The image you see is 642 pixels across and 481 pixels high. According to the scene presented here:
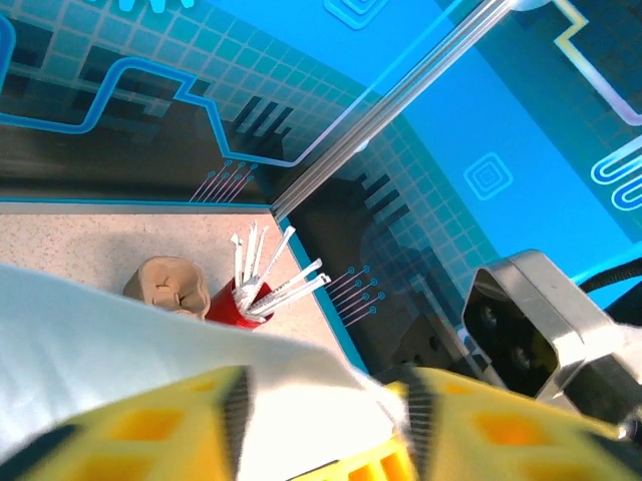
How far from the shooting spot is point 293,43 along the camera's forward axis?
2.022ft

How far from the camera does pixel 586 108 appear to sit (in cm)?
66.5

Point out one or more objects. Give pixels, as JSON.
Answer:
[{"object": "sheet", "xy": [150, 342]}]

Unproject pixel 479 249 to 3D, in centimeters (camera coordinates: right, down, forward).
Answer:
(32.3, 1.8, 79.1)

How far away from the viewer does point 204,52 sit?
550 mm

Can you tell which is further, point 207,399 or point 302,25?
point 302,25

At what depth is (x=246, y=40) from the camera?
0.57 meters

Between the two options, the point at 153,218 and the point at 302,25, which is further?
the point at 153,218

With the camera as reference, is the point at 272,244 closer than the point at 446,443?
No

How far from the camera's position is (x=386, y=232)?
0.92 metres

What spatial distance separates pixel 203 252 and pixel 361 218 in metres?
0.38

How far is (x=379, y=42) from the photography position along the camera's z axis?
708 millimetres

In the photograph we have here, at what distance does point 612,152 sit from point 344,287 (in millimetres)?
610

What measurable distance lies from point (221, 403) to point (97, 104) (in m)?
0.59

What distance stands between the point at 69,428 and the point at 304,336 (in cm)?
82.3

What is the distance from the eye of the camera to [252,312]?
0.67 meters

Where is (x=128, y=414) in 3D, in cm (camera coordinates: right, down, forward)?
(-3.3, 3.0, 6.7)

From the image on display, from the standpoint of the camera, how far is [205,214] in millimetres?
863
